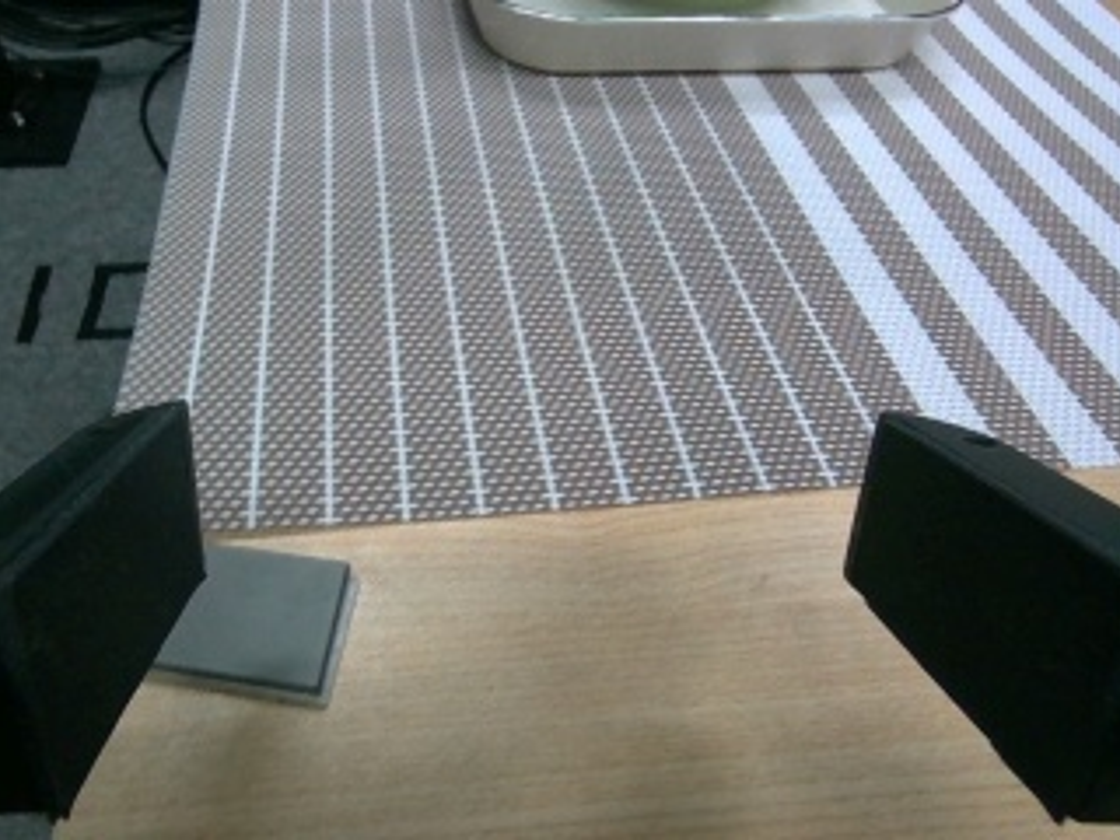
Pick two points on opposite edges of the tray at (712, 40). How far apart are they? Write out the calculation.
Actual size ~ 12.4 cm
Edge pixels: (484, 36), (915, 36)
Size in the image = 915 - 484 = 431 px
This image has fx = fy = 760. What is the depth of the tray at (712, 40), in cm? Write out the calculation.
Depth = focal length * actual size / size in the image = 760 * 12.4 / 431 = 21.9 cm
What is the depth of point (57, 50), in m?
1.340
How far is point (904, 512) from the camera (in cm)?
8.6
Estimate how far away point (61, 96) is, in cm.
128.7
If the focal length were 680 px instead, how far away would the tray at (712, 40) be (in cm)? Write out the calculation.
Depth = focal length * actual size / size in the image = 680 * 12.4 / 431 = 19.6 cm
